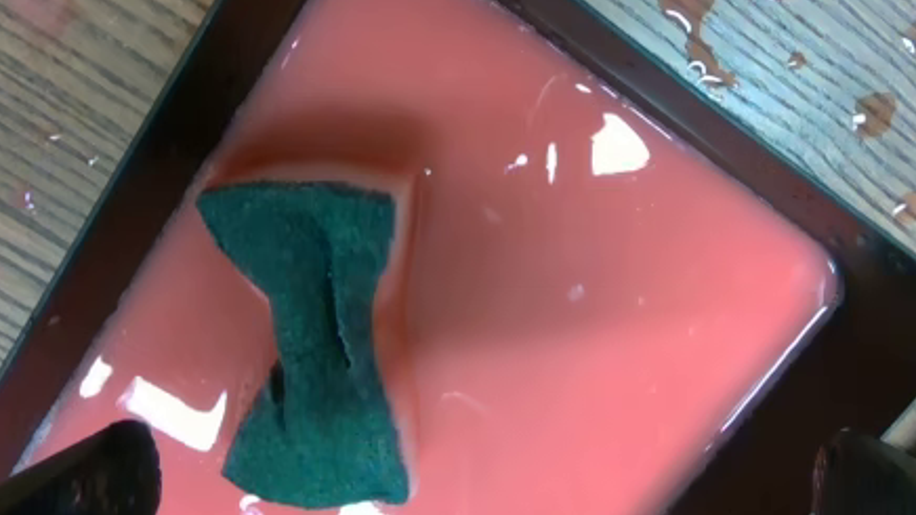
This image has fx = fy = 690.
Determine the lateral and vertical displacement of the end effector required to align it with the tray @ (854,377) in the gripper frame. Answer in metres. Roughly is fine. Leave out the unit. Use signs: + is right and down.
0.10, 0.05
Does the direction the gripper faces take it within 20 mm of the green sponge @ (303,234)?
no
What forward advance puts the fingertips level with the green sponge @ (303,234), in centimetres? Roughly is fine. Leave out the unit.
7
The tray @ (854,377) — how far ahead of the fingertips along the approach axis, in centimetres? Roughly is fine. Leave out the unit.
8
